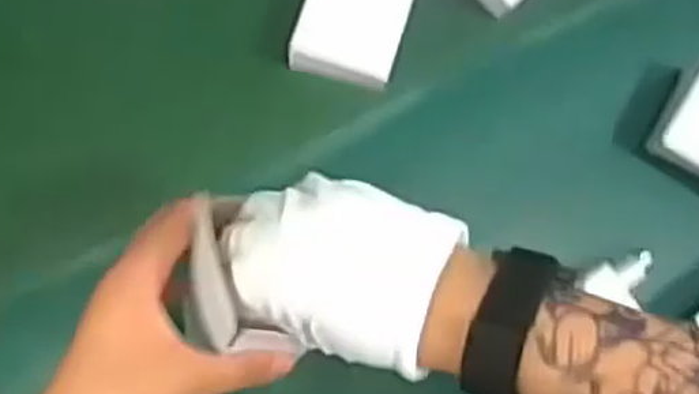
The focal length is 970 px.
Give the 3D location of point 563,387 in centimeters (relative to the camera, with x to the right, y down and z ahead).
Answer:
(8.0, 7.1, 36.7)

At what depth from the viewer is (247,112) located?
64.0cm

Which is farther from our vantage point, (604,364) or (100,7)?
(100,7)

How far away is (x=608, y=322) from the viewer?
14.64 inches

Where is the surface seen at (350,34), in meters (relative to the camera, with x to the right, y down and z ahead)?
(0.001, -0.103, 0.617)

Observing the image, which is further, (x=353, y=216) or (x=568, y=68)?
(x=568, y=68)

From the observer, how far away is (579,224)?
0.637 meters

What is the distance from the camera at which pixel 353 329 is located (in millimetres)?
395

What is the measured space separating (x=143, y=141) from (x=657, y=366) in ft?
1.297

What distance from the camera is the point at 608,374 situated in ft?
1.187

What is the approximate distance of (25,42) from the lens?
651 millimetres

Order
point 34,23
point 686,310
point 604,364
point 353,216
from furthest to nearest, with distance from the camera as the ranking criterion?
point 34,23, point 686,310, point 353,216, point 604,364

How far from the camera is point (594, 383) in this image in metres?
0.363

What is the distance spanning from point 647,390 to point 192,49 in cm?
39.9

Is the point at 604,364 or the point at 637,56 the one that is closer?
the point at 604,364

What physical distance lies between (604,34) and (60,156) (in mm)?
381

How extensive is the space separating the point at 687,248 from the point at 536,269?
0.889 feet

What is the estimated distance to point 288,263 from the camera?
397mm

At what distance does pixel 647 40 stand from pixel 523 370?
0.374 m

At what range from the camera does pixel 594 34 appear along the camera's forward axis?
671 mm

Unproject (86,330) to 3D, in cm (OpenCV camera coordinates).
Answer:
(-11.8, 6.0, 44.3)

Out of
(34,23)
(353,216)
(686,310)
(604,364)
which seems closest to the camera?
(604,364)

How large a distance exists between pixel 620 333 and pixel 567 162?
0.937 feet
